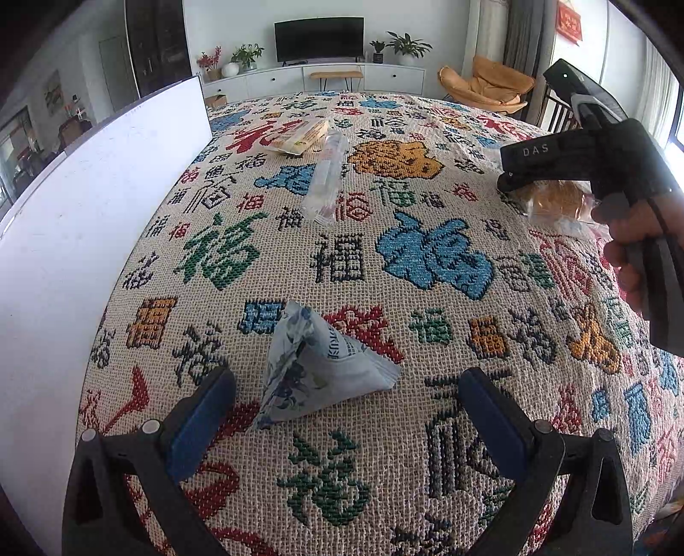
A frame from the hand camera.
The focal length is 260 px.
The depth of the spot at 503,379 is 10.6 centimetres.
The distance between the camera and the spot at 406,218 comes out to 17.1 centimetres.
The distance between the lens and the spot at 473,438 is 9.1 centimetres.
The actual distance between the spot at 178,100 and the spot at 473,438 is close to 36.4 centimetres.
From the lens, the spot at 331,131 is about 26.5 centimetres away.
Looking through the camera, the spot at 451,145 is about 25.2 centimetres away.
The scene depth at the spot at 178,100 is 17.9 centimetres.
